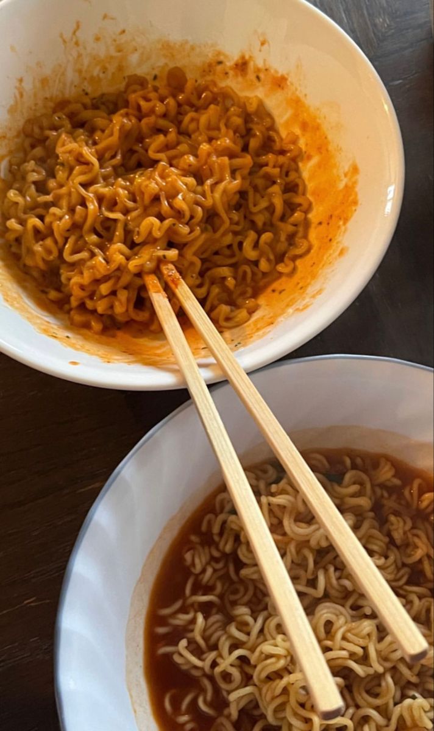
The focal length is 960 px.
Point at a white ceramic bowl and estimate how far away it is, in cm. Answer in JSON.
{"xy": [181, 490], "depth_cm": 42.7}
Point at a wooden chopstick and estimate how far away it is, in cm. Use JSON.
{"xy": [253, 519], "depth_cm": 32.9}
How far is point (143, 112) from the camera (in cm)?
43.5
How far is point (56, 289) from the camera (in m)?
0.42
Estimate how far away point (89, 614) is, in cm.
38.1
